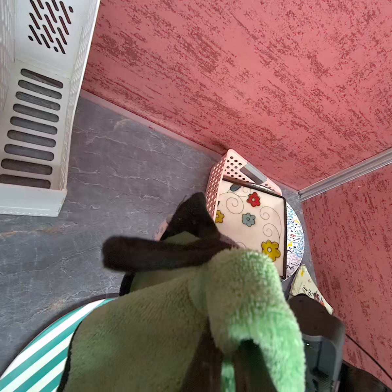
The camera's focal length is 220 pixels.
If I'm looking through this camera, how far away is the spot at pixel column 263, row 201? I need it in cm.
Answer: From where the picture was taken, the spot at pixel column 263, row 201 is about 56.9 centimetres away.
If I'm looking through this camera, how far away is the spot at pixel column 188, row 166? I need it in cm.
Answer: From where the picture was taken, the spot at pixel column 188, row 166 is about 56.0 centimetres away.
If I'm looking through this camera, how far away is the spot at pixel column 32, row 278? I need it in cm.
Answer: From where the picture was taken, the spot at pixel column 32, row 278 is about 33.7 centimetres away.
